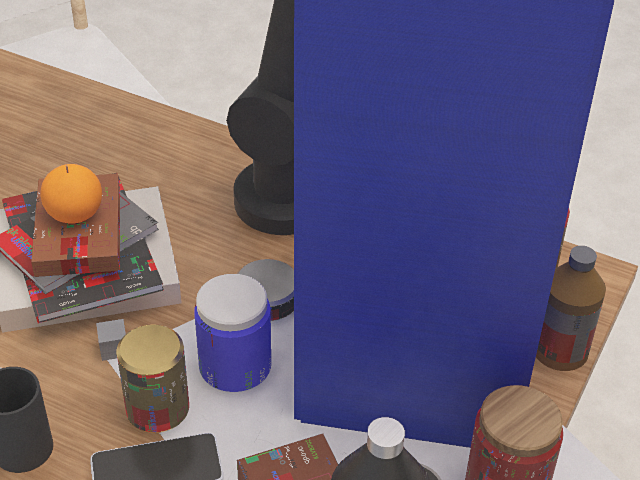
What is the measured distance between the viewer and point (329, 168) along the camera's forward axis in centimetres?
104.8

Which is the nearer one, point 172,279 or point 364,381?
point 364,381

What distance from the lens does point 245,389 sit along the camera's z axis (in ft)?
4.39

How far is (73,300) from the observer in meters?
1.38

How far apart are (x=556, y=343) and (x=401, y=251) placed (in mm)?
339

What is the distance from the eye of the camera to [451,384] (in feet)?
4.01

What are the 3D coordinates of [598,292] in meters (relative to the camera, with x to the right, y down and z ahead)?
(0.322, 0.061, 1.306)

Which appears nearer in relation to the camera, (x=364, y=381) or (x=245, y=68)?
(x=364, y=381)

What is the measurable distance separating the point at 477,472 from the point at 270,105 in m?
0.53

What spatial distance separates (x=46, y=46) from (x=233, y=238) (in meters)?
0.91

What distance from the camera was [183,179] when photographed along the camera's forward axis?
163.3 centimetres

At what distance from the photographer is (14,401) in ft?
4.17

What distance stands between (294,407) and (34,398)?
29.3 centimetres

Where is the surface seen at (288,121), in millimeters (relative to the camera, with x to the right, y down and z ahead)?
(-39, -148, 1414)

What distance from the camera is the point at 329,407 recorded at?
128.5cm

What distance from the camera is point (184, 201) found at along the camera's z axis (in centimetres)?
159.7

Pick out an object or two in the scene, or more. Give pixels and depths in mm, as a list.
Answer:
- block (110,337): 1361 mm
